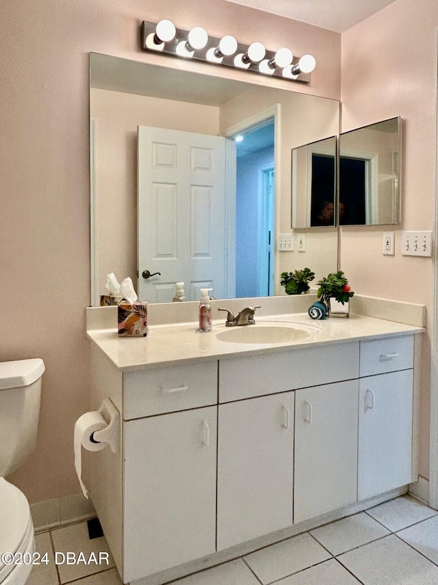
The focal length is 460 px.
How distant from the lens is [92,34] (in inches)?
68.0

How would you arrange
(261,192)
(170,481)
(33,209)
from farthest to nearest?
1. (261,192)
2. (33,209)
3. (170,481)

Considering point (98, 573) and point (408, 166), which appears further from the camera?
point (408, 166)

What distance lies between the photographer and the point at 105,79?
1.76m

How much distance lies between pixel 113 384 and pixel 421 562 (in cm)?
123

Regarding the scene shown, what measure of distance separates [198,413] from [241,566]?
23.1 inches

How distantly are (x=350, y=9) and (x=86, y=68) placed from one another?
1221 mm

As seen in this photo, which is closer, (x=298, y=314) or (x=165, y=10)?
(x=165, y=10)

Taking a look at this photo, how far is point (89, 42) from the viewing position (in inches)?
68.0

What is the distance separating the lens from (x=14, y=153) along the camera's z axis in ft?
5.37

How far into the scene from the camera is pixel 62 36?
5.50 feet

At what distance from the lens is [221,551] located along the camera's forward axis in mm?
1557

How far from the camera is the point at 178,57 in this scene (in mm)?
1904

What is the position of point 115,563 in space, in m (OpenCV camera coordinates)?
(-0.35, 0.92, 1.55)

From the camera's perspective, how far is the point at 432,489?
1918 millimetres

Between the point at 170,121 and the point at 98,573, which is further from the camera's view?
the point at 170,121

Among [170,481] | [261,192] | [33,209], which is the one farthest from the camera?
[261,192]

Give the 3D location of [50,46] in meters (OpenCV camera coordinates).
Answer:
(-0.62, -0.90, 1.66)

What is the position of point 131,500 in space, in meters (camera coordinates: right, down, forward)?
(-0.26, 0.62, 1.36)

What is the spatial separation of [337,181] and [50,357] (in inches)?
62.3

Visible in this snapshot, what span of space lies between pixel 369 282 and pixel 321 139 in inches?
29.7

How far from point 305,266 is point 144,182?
0.91m

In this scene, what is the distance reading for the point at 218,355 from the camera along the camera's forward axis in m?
1.45
